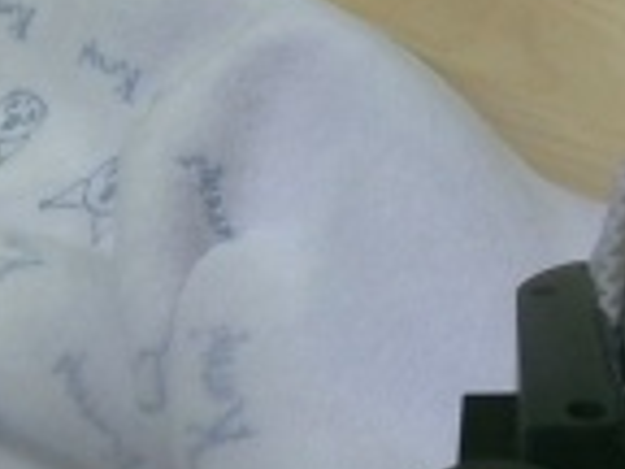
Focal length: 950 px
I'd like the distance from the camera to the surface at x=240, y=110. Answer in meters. 0.22 meters
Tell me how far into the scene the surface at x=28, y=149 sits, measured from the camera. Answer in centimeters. 27 centimeters
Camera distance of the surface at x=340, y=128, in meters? 0.20 meters
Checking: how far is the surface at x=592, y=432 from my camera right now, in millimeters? 75 millimeters
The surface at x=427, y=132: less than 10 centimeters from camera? nope
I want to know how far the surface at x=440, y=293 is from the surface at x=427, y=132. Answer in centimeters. 4 centimeters
